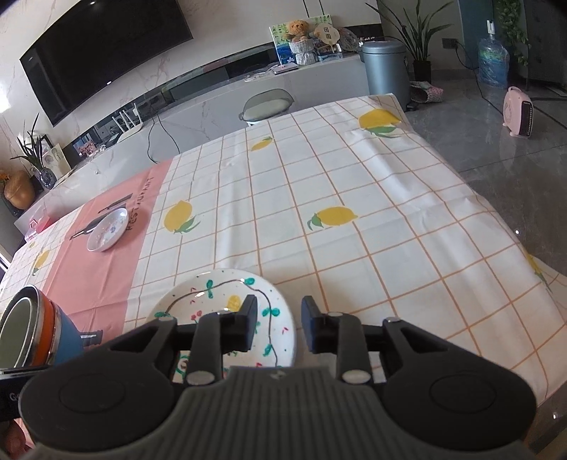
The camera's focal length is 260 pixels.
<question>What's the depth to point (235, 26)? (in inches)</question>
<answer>46.4 inches.</answer>
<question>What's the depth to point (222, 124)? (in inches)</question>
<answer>54.8 inches.</answer>
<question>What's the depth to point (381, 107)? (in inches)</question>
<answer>16.6 inches.</answer>
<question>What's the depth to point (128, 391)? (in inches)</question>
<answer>1.8 inches.</answer>
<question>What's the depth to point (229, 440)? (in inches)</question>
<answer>1.5 inches.</answer>
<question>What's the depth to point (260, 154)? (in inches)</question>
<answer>15.7 inches.</answer>
